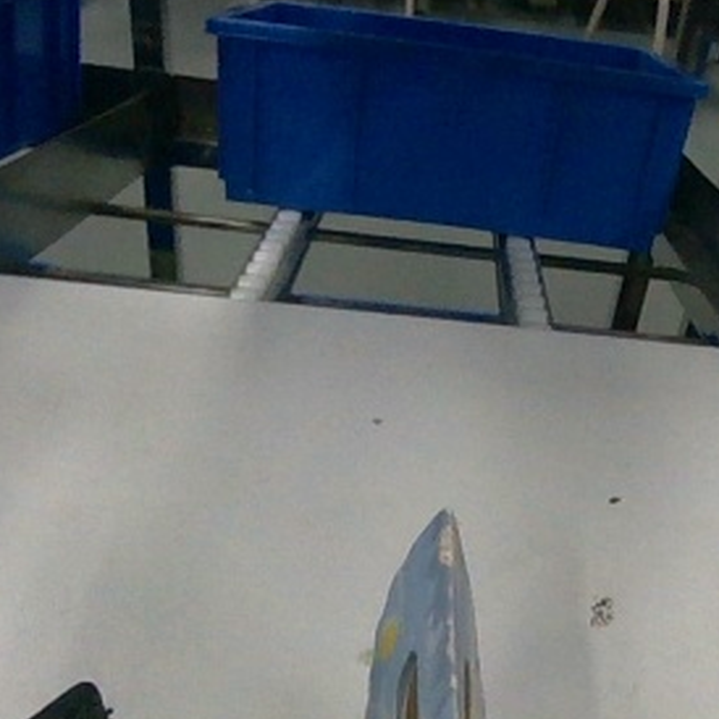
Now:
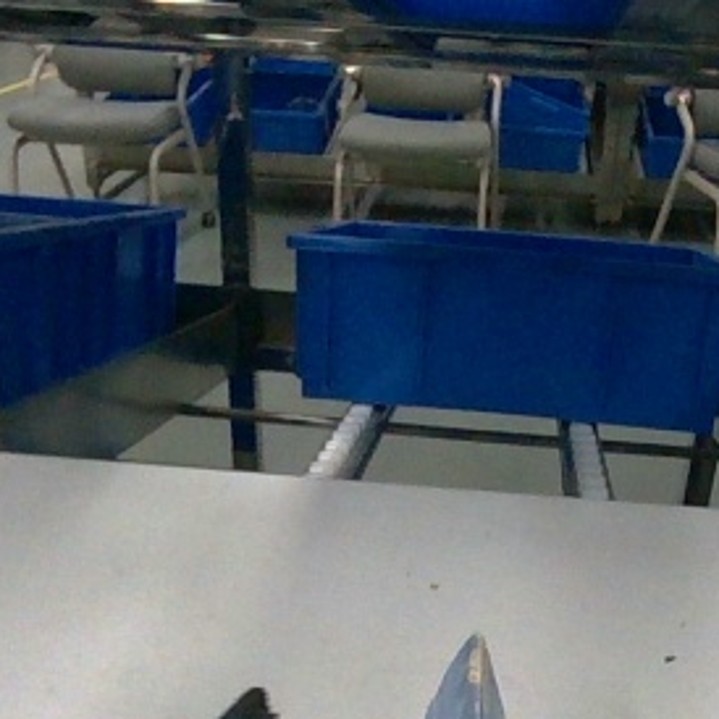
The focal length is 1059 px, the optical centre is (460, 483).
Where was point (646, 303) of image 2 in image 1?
[592, 111]
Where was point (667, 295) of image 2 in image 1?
[614, 103]
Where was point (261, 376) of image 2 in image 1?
[178, 173]
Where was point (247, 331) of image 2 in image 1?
[163, 123]
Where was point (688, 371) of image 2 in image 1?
[631, 186]
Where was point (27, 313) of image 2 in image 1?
out of view
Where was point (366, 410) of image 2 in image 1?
[294, 217]
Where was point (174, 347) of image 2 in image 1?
[84, 140]
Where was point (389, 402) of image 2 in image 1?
[318, 209]
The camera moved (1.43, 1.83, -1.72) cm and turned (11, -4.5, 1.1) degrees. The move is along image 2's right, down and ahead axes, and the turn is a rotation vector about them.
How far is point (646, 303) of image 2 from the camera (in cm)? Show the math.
In image 1: (592, 111)
Lens distortion: small
Without the rotation = (592, 111) rotated by (-11, 4.5, -1.1) degrees = (664, 321)
Parallax in x = 664 - 646 = 18 px
Pixels from centre = 664 - 460 = 204 px
Depth = (focal length * move right - pixels from centre * move ahead) / parallax = (1059 * 1.43 - 204 * (-1.72)) / 18 = (1514.37 - (-350.88)) / 18 = 1865.25 / 18 = 103.6 cm
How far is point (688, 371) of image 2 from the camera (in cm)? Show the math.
In image 1: (631, 186)
Lens distortion: small
Without the rotation = (631, 186) rotated by (-11, 4.5, -1.1) degrees = (707, 390)
Parallax in x = 707 - 688 = 19 px
Pixels from centre = 707 - 460 = 247 px
Depth = (focal length * move right - pixels from centre * move ahead) / parallax = (1059 * 1.43 - 247 * (-1.72)) / 19 = (1514.37 - (-424.84)) / 19 = 1939.21 / 19 = 102.1 cm
